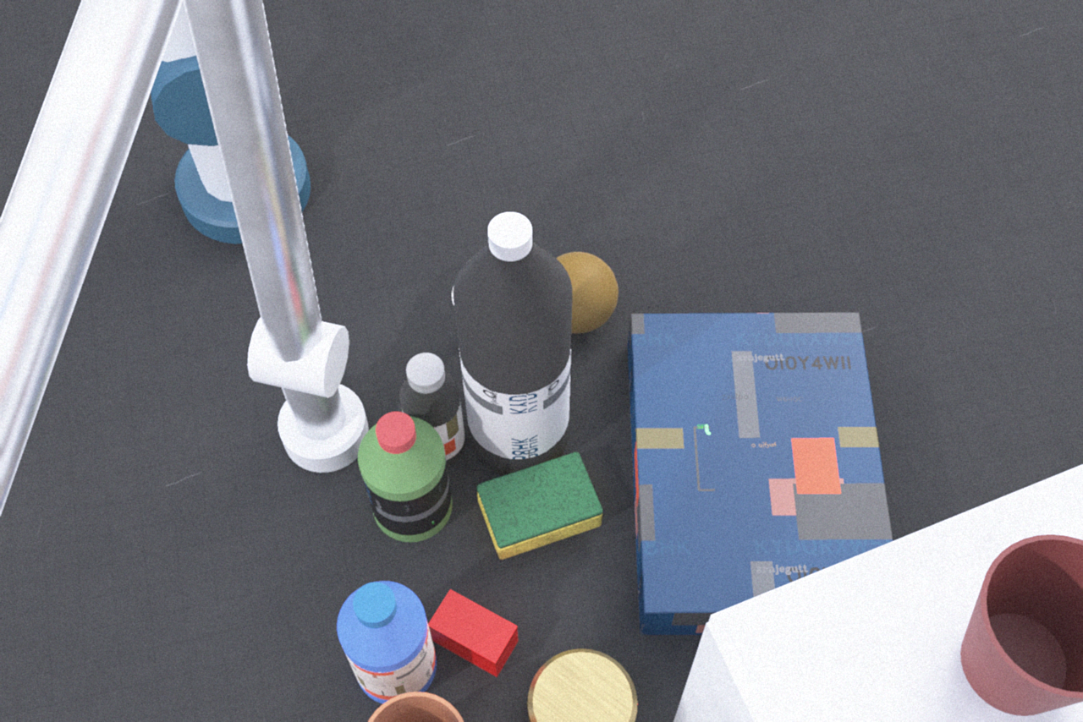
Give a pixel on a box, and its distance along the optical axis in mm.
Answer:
[747,457], 1074 mm

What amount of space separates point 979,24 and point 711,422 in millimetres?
609

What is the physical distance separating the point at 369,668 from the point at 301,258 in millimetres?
303

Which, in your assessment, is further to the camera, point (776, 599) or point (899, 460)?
point (899, 460)

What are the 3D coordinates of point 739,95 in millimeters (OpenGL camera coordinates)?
(207, 277, -1344)

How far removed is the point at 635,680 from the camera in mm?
1039

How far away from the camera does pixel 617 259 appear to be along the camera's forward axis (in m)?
1.242

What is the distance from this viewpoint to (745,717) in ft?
2.434

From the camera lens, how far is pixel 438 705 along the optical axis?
3.093 feet

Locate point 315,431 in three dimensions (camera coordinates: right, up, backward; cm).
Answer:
(-19.2, -6.0, -109.4)

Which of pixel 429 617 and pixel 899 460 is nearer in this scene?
pixel 429 617

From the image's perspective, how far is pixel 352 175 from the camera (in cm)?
129.4

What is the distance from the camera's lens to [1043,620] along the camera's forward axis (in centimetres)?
74.7

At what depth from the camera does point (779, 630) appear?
75.3 cm

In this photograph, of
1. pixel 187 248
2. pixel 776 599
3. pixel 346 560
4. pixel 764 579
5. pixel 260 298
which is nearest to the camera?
pixel 776 599

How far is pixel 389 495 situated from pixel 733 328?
0.340 meters

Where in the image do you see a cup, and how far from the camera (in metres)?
(1029, 628), 0.749 metres

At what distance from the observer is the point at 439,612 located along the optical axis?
1.028m

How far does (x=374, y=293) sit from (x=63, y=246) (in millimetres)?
621
